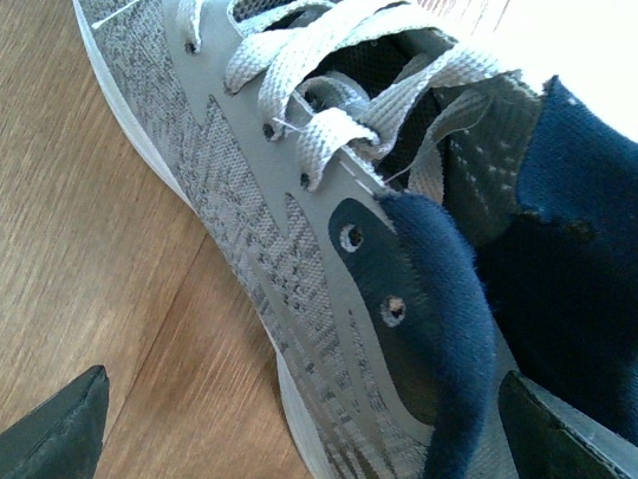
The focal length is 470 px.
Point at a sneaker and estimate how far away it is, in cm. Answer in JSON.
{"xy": [356, 153], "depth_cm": 8.4}
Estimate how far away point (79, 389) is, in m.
0.087
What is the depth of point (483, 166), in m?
0.086
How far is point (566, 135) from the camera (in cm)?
7.2
